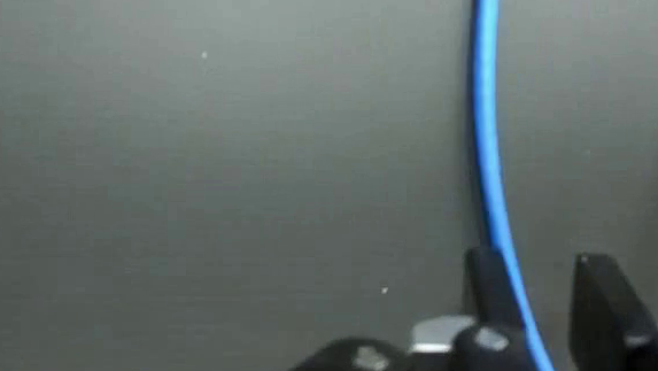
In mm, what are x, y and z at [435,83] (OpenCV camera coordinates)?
(29, -27, 223)

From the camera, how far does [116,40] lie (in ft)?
0.729

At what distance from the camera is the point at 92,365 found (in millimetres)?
219

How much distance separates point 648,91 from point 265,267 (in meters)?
0.113

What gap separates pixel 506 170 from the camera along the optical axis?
0.222 meters

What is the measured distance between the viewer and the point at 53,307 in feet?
0.720

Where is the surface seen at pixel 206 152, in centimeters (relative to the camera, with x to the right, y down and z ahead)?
(-3.1, -0.8, 22.1)

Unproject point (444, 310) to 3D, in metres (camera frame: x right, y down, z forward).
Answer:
(0.031, 0.033, 0.221)

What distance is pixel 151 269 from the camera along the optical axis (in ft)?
0.722

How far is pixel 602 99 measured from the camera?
223 mm

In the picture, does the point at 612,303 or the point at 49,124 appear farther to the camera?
the point at 49,124

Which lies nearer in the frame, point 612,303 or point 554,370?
point 612,303

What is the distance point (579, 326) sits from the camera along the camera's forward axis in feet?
0.545

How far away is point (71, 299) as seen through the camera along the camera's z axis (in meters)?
0.219

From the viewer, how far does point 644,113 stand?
223 millimetres

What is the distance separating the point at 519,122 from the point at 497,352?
0.366ft

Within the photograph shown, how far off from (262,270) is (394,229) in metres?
0.036

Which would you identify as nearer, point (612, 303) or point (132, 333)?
point (612, 303)

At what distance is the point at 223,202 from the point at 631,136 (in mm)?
110

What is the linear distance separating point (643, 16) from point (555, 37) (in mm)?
25

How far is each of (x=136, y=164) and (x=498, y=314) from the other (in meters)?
0.118
